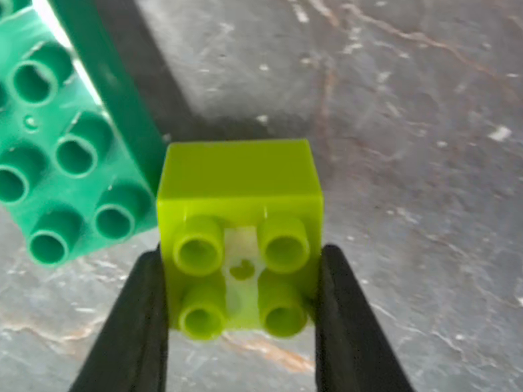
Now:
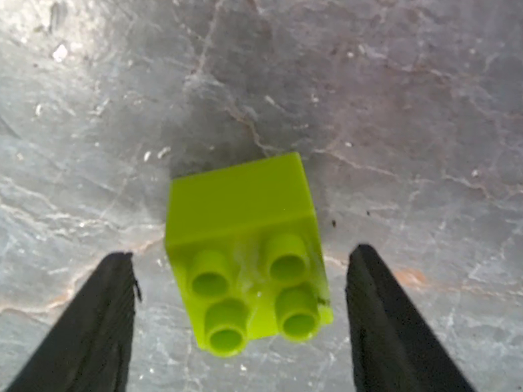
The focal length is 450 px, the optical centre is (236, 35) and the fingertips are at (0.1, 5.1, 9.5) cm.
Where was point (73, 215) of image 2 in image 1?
[119, 268]
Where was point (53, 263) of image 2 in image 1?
[84, 301]
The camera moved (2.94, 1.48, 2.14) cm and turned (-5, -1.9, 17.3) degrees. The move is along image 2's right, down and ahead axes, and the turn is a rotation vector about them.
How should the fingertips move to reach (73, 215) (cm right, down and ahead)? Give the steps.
Match in image 1: (119, 268)
Lens distortion: small
Corrected for the turn = (119, 268) rotated by (5, 1.9, -17.3) degrees = (204, 240)
Shift in x = 204 - 73 = 131 px
Pixels from centre = 204 - 236 = -32 px
Depth = (focal length · move right - pixels from centre · move ahead) / shift = (450 · 2.94 - (-32) · 2.14) / 131 = (1323 - (-68.48)) / 131 = 1391.48 / 131 = 10.6 cm
Right of the camera ≈ -3.8 cm
Down from the camera ≈ 4.0 cm
Offset = (right, down, depth) - fingertips = (-3.8, 4.0, 10.6) - (0.1, 5.1, 9.5) = (-3.9, -1.1, 1.1) cm
Is that point where the fingertips would close? maybe
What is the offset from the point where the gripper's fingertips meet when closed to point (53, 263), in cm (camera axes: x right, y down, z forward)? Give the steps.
Match in image 1: (84, 301)
Lens distortion: small
Corrected for the turn = (84, 301) rotated by (5, 1.9, -17.3) degrees = (182, 278)
Shift in x = 182 - 53 = 129 px
Pixels from centre = 182 - 236 = -54 px
Depth = (focal length · move right - pixels from centre · move ahead) / shift = (450 · 2.94 - (-54) · 2.14) / 129 = (1323 - (-115.56)) / 129 = 1438.56 / 129 = 11.2 cm
Right of the camera ≈ -4.6 cm
Down from the camera ≈ 5.3 cm
Offset = (right, down, depth) - fingertips = (-4.6, 5.3, 11.2) - (0.1, 5.1, 9.5) = (-4.7, 0.2, 1.7) cm
Is that point where the fingertips would close? maybe
